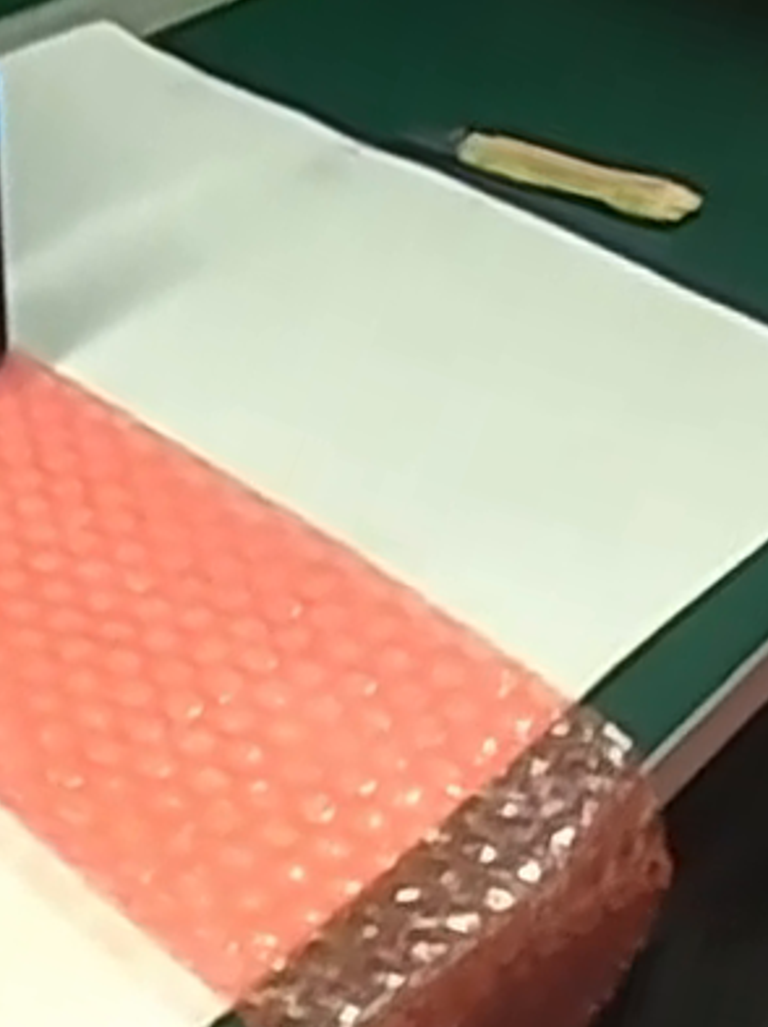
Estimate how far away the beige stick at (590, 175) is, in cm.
53.2
